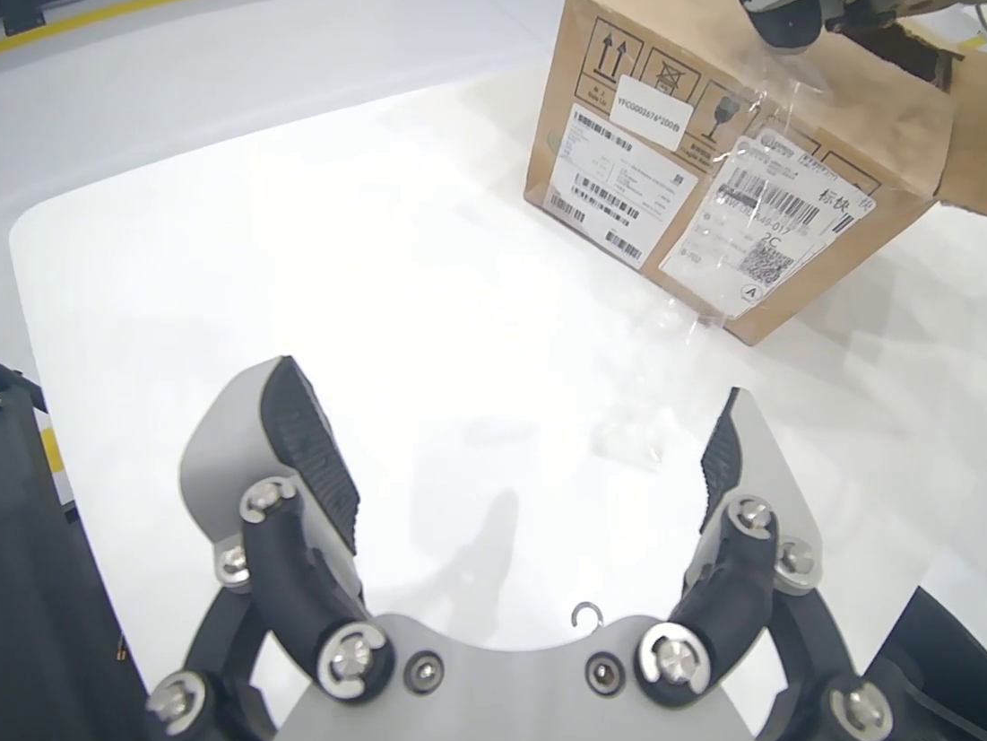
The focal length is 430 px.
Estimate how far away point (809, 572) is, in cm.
7.8
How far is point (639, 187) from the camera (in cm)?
30.5
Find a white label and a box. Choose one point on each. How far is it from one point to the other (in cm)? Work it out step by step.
White label: pixel (614, 188), depth ≈ 31.8 cm
Box: pixel (670, 119), depth ≈ 25.9 cm
Offset in the image plane ≈ 2.8 cm
Depth offset = 31.8 - 25.9 = 5.9 cm
Distance = √(offset in the image plane² + depth offset²) = √(2.8² + 5.9²) = 6.5 cm
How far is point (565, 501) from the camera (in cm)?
27.1
